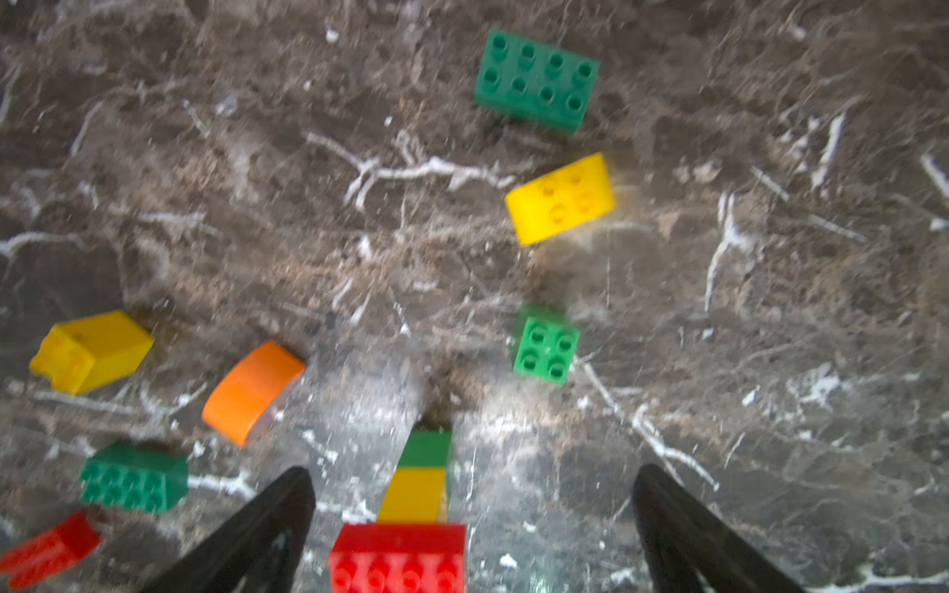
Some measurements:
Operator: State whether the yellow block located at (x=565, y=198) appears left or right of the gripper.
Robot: right
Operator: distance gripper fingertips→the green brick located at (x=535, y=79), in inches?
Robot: ~7.4 inches
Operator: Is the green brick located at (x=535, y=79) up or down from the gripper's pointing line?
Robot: up
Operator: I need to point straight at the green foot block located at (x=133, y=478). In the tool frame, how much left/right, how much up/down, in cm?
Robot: left by 25.0 centimeters / down by 13.3 centimeters
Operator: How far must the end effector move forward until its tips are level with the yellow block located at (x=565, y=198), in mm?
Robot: ~135 millimeters
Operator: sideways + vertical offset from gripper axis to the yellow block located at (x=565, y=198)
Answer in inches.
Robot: right by 2.1 inches / up by 1.9 inches
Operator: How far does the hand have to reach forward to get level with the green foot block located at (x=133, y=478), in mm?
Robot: ~97 millimeters
